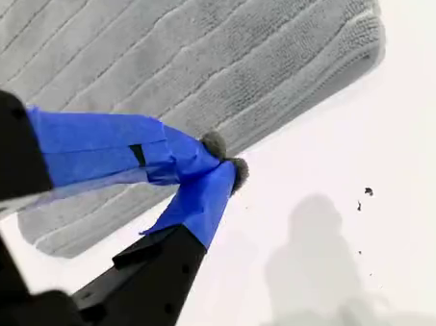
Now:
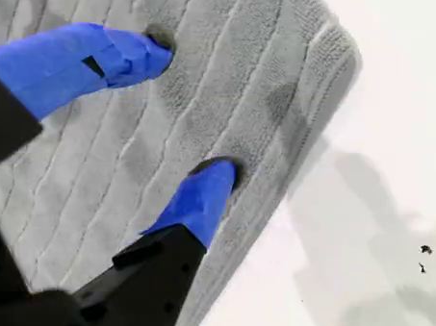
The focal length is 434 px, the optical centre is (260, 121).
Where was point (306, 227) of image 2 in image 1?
[278, 154]
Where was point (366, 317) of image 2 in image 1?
[299, 245]
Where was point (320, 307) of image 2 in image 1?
[263, 225]
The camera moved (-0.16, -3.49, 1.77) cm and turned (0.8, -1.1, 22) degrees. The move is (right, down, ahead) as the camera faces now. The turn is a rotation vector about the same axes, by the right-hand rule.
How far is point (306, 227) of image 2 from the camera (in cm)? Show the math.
In image 1: (278, 154)
Lens distortion: small
Corrected for the turn = (278, 154) rotated by (-0.8, 1.1, -22) degrees = (298, 149)
Shift in y = 149 - 227 = -78 px
Pixels from centre = 149 - 121 = 28 px
Depth = (focal length * move down - pixels from centre * move ahead) / shift = (434 * (-3.49) - 28 * 1.77) / (-78) = (-1514.66 - 49.56) / (-78) = -1564.22 / (-78) = 20.1 cm
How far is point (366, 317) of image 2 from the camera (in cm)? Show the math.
In image 1: (299, 245)
Lens distortion: small
Corrected for the turn = (299, 245) rotated by (-0.8, 1.1, -22) degrees = (352, 226)
Shift in y = 226 - 317 = -91 px
Pixels from centre = 226 - 121 = 105 px
Depth = (focal length * move down - pixels from centre * move ahead) / shift = (434 * (-3.49) - 105 * 1.77) / (-91) = (-1514.66 - 185.85) / (-91) = -1700.51 / (-91) = 18.7 cm
